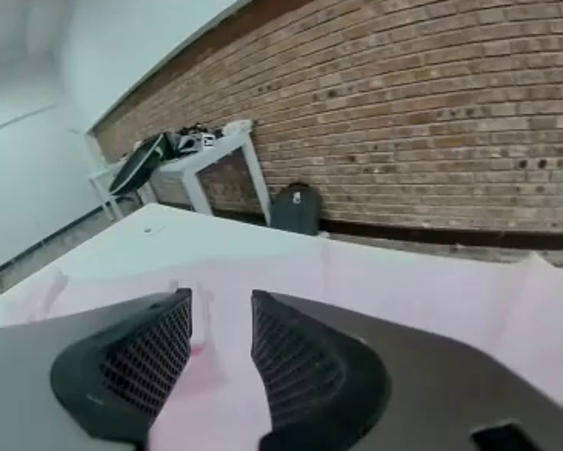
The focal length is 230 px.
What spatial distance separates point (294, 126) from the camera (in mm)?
1223

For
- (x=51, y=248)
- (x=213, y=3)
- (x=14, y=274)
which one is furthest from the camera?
(x=51, y=248)

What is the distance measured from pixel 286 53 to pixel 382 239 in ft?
3.686

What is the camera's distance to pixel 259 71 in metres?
1.105

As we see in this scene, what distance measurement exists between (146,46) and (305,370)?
1923 millimetres

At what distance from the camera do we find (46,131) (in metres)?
2.329

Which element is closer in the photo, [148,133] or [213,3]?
[213,3]

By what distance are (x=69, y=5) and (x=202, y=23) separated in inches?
90.78

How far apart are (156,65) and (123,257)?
160.2cm

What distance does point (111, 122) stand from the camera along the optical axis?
90.94 inches

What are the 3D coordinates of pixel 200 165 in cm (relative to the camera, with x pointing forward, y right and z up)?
(108.6, -39.7, 29.6)

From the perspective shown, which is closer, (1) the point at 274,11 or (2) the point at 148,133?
(1) the point at 274,11

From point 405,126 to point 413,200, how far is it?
0.373 meters

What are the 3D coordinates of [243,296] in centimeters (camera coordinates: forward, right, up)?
(23.7, -3.6, -7.3)

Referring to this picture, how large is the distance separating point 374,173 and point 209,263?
1081 mm

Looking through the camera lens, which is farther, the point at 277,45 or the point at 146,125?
the point at 146,125

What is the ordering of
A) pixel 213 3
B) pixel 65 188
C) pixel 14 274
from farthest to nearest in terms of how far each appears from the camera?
pixel 65 188 → pixel 14 274 → pixel 213 3

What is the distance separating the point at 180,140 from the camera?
1.139 m

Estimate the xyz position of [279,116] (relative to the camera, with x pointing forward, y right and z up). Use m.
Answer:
(1.227, 0.007, 0.606)

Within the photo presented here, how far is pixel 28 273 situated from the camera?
1951 millimetres

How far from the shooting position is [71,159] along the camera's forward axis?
2.786 m

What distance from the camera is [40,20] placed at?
1.229 metres

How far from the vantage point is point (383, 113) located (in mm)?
972
